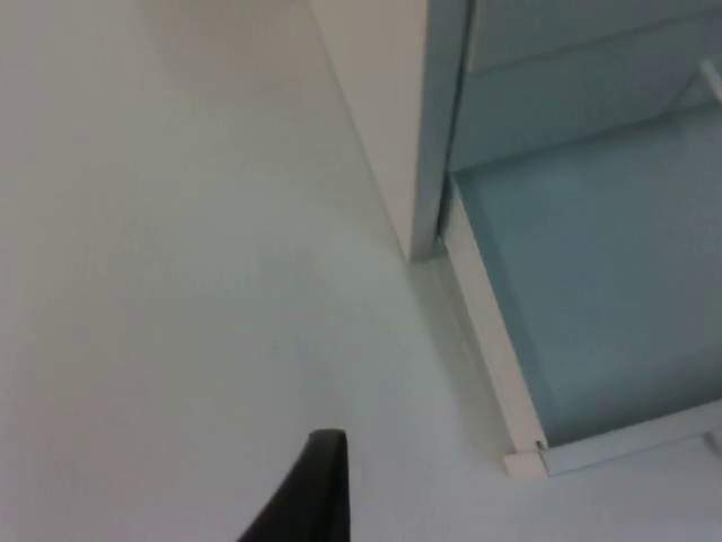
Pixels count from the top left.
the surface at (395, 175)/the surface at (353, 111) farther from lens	the surface at (353, 111)
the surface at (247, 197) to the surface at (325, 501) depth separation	37 centimeters
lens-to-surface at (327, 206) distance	46 centimeters
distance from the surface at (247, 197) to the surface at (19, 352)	17 centimeters
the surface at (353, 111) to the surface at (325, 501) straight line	42 centimeters
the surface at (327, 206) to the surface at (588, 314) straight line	18 centimeters
